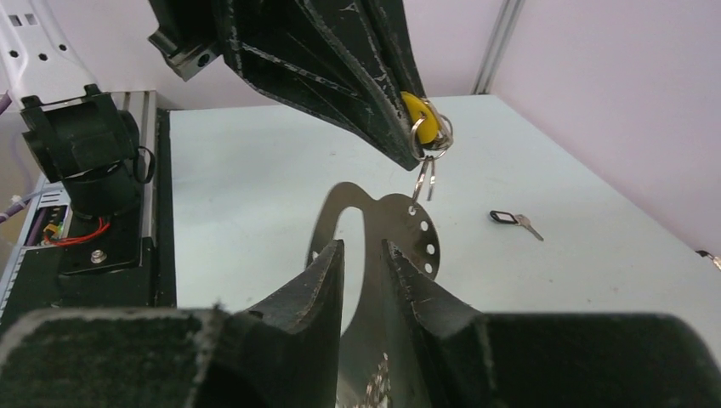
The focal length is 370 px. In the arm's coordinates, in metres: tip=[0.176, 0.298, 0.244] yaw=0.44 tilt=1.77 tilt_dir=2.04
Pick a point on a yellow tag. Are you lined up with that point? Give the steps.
Yellow tag: at (417, 110)
Where the gripper would land if lowered straight down: below the picture
Offset right in the picture ≈ 0.012 m
Offset up in the picture ≈ 0.016 m
Picture right, in the arm's axes = (cos(yaw), sin(yaw)) = (cos(0.44), sin(0.44)) = (0.905, 0.426)
Picture up, in the arm's axes = (-sin(yaw), cos(yaw)) = (-0.426, 0.905)
Move = offset right × picture right + offset up × picture up = 0.012 × (0.905, 0.426) + 0.016 × (-0.426, 0.905) = (0.004, 0.020) m
Goal = tip + move = (0.176, 0.298) + (0.004, 0.020) = (0.180, 0.318) m
Length of the move = √(0.004² + 0.020²) = 0.02040 m
Lined up (within 0.02 m)? 0.02040 ≥ 0.02, so no
